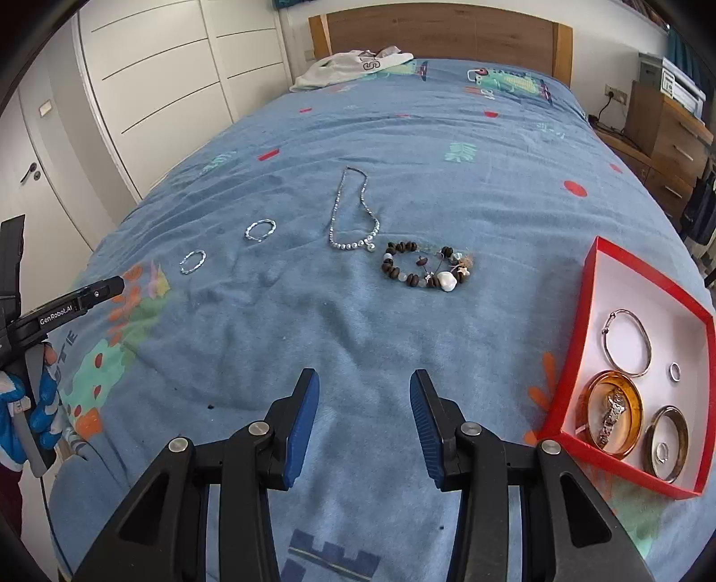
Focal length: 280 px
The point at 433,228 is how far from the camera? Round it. 27 cm
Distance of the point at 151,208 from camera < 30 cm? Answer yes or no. no
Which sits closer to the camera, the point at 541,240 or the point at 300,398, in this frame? the point at 300,398
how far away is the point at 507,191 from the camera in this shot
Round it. 31 cm
